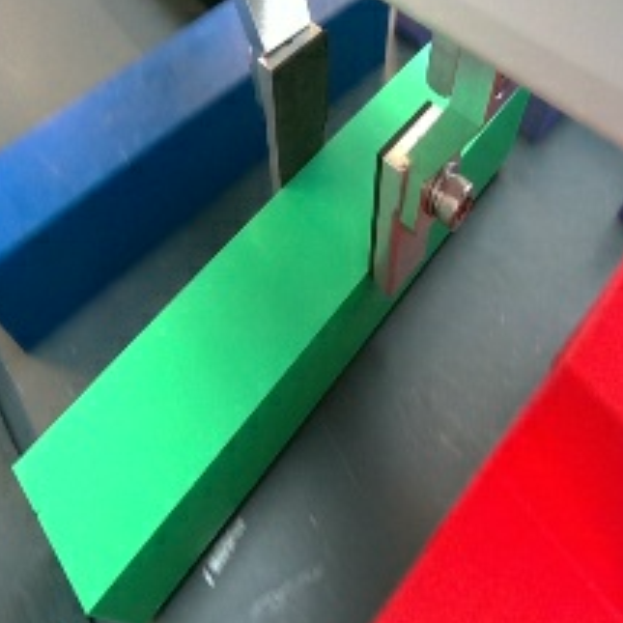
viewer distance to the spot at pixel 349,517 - 149 millimetres
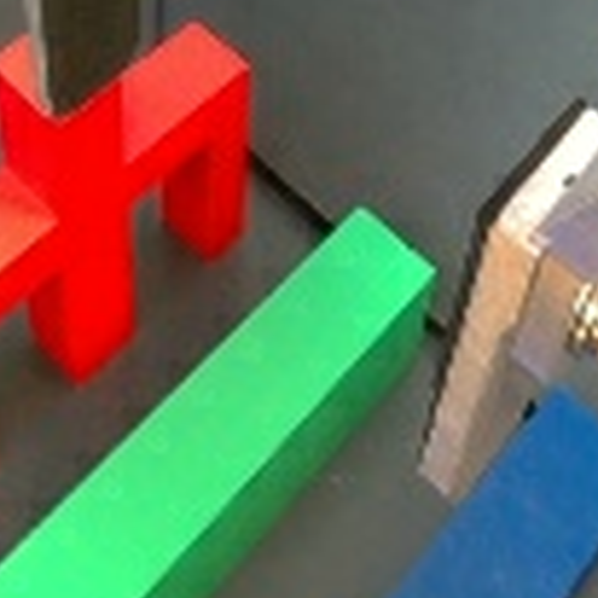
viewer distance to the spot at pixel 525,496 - 299 millimetres
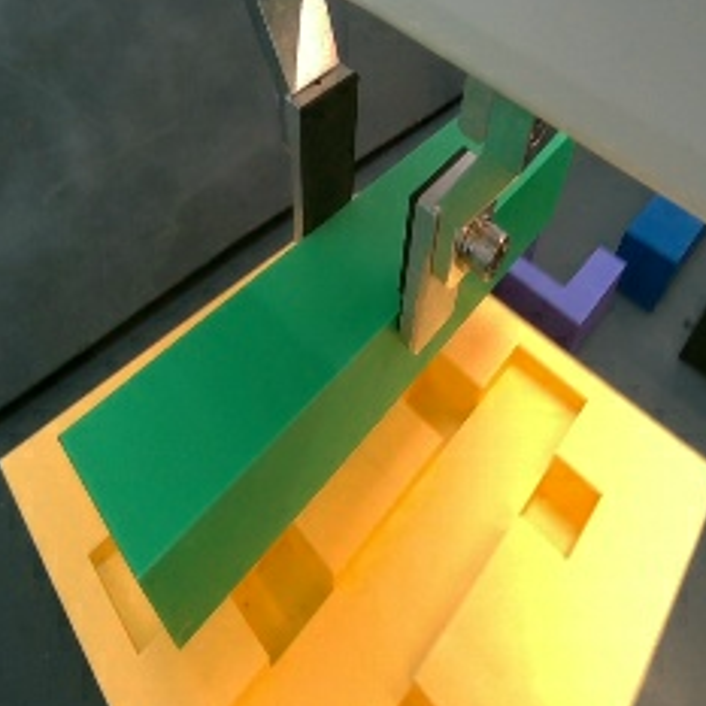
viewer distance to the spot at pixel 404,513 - 211 millimetres
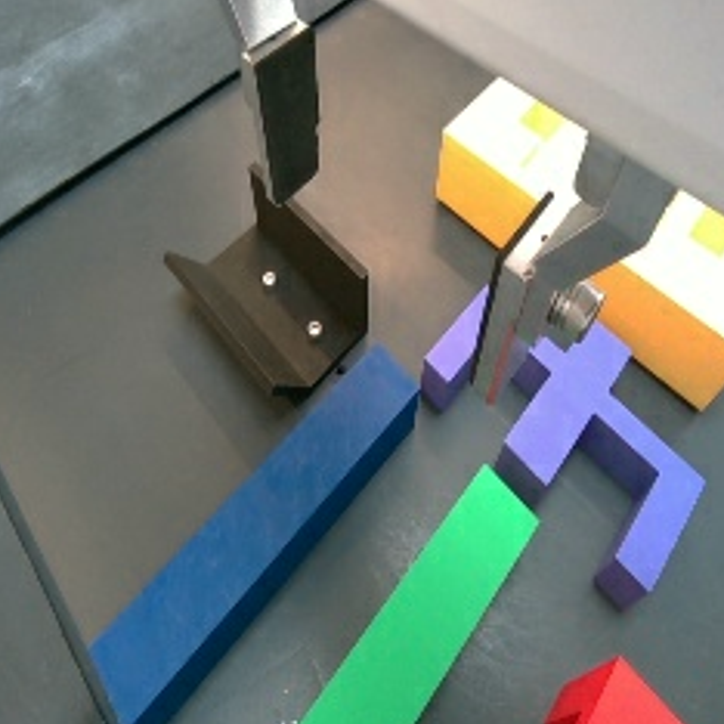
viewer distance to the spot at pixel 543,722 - 251 millimetres
